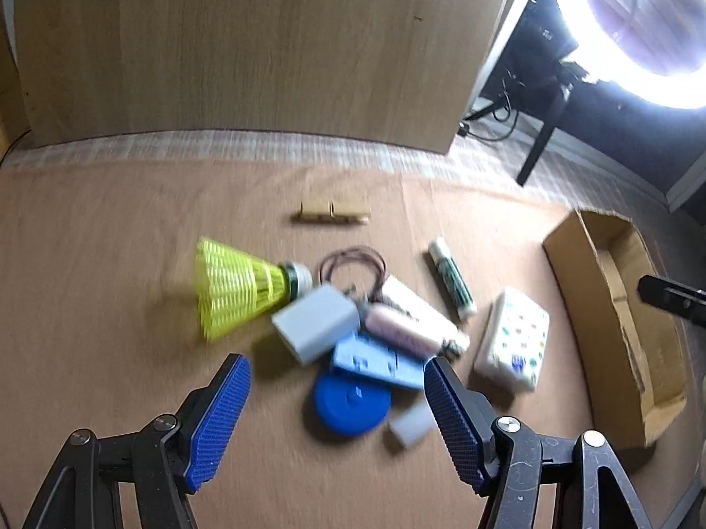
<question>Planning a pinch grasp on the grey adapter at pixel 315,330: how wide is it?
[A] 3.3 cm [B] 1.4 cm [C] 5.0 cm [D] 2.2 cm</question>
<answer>[C] 5.0 cm</answer>
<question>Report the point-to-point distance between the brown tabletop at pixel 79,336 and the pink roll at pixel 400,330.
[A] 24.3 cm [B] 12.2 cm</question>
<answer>[A] 24.3 cm</answer>
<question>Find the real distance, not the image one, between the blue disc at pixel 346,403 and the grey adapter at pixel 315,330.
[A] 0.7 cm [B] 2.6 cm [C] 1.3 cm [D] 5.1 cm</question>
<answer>[D] 5.1 cm</answer>
